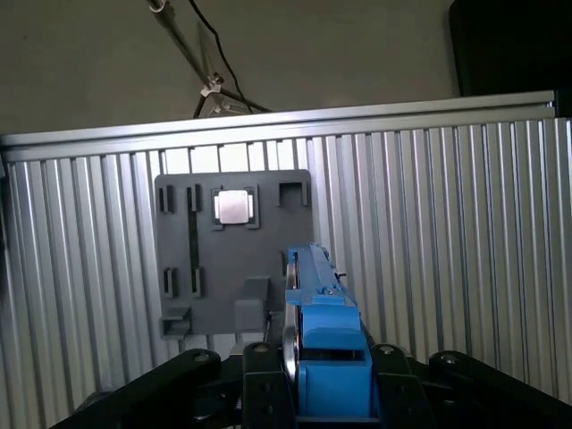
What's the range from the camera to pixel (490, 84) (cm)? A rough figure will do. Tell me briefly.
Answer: From where the picture was taken, pixel (490, 84) is about 116 cm away.
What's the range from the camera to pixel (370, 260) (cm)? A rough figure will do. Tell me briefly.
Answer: From where the picture was taken, pixel (370, 260) is about 48 cm away.
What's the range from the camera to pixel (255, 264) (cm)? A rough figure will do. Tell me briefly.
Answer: From where the picture was taken, pixel (255, 264) is about 47 cm away.
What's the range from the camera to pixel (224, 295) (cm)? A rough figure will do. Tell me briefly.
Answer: From where the picture was taken, pixel (224, 295) is about 47 cm away.
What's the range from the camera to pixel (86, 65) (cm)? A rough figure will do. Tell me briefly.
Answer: From where the picture was taken, pixel (86, 65) is about 127 cm away.
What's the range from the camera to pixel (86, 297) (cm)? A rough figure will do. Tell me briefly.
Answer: From where the picture was taken, pixel (86, 297) is about 47 cm away.
